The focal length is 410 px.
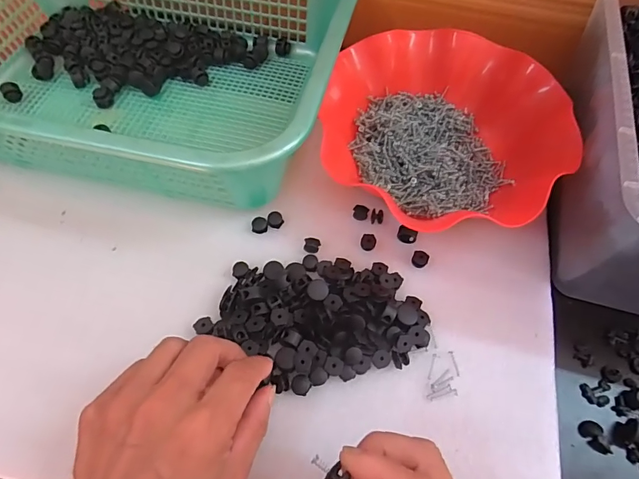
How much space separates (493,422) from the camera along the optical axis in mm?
288

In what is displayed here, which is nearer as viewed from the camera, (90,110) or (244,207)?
(244,207)

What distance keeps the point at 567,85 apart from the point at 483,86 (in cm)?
9.7

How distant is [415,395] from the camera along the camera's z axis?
29.7 centimetres

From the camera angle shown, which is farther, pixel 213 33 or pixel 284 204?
pixel 213 33

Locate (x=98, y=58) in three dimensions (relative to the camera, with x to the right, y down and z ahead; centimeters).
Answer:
(-23.5, -19.3, 45.2)

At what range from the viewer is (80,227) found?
0.367 m

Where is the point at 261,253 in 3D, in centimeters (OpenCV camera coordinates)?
(-4.8, 1.2, 34.8)

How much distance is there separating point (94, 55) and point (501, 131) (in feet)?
1.428

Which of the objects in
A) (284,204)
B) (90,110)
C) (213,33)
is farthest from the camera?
(213,33)

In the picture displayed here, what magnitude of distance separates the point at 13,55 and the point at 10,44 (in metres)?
0.011

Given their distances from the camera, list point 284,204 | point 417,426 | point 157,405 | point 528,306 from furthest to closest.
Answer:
point 284,204, point 528,306, point 417,426, point 157,405

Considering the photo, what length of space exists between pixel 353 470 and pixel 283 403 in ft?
0.333

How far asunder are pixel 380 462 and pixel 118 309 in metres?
0.234

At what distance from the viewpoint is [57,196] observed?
0.380 m

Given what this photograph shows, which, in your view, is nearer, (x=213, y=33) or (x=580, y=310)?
(x=580, y=310)

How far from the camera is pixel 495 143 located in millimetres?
403

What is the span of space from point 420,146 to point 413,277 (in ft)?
0.405

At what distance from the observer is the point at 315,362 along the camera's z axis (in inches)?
11.79

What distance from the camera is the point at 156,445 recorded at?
207mm

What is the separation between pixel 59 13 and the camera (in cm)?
49.8

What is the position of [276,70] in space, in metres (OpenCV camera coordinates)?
(-0.048, -0.193, 0.471)

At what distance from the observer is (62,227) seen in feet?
1.193
